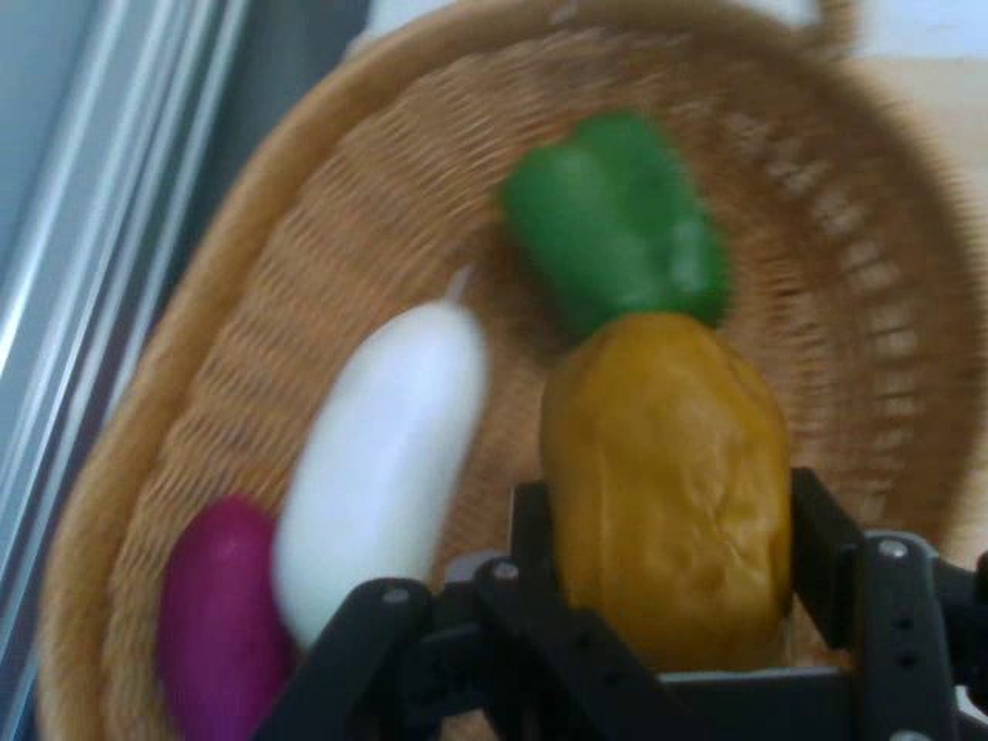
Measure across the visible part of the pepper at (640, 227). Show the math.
True size ~ 5.9 cm
Opposite edges: (546, 281), (696, 196)
Size in pixels = sqrt((696 - 546)**2 + (281 - 196)**2) = 172 px
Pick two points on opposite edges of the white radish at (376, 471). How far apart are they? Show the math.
True size ~ 5.2 cm
Opposite edges: (306, 449), (451, 496)
Size in pixels = sqrt((451 - 306)**2 + (496 - 449)**2) = 152 px
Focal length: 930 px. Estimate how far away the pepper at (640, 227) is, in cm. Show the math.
Depth = focal length * true size / size in pixels = 930 * 5.9 / 172 = 31.9 cm
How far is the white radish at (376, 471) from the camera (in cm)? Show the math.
Depth = focal length * true size / size in pixels = 930 * 5.2 / 152 = 31.8 cm
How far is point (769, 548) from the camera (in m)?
0.158
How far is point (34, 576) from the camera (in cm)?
38.9
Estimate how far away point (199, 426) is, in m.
0.355
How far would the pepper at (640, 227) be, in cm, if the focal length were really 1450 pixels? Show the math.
Depth = focal length * true size / size in pixels = 1450 * 5.9 / 172 = 49.7 cm
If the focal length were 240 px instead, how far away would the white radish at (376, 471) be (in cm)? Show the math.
Depth = focal length * true size / size in pixels = 240 * 5.2 / 152 = 8.2 cm
